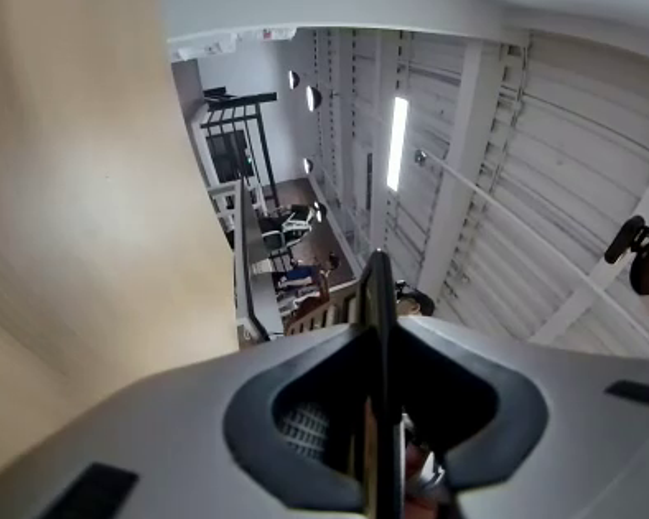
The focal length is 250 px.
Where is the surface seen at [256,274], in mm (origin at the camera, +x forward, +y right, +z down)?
(1298, -347, 80)

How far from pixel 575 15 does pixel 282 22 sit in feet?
5.135

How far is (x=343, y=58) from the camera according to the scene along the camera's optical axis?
11.440ft

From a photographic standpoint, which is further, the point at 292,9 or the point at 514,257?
the point at 514,257

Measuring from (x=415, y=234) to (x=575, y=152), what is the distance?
2.637 m

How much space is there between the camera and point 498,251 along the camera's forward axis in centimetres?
222.6

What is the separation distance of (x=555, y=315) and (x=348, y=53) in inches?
190.87

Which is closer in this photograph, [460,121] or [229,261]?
[229,261]

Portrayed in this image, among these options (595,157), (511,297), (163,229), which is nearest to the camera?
(163,229)

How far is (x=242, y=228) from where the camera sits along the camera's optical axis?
1382 mm

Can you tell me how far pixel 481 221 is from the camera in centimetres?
231.8

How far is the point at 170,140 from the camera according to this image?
1.662ft

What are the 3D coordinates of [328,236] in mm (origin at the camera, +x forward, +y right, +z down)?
(4902, 76, -446)

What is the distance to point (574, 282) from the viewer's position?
1.463m

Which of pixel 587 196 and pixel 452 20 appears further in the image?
pixel 587 196

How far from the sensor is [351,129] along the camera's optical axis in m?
4.180

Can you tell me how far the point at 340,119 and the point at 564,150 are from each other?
374.2 centimetres

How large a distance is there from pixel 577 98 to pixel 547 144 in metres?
0.443

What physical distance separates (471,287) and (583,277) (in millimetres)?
1744

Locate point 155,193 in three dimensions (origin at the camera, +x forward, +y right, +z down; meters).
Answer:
(0.426, -0.319, -0.106)

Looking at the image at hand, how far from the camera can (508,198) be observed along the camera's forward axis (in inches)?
74.43

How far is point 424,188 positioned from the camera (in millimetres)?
3092

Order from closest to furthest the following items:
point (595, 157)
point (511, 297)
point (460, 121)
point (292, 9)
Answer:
point (292, 9) < point (595, 157) < point (460, 121) < point (511, 297)
